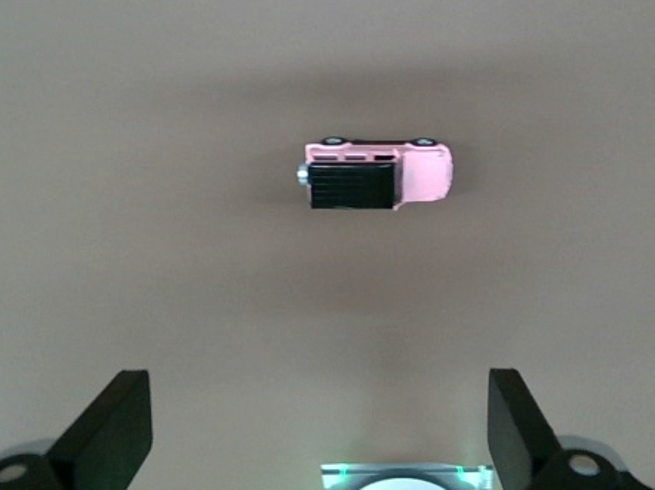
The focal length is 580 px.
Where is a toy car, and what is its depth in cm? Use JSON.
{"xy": [347, 173], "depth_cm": 47.2}
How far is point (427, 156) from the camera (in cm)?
48.7
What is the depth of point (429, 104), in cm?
50.4
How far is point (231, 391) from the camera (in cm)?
62.4
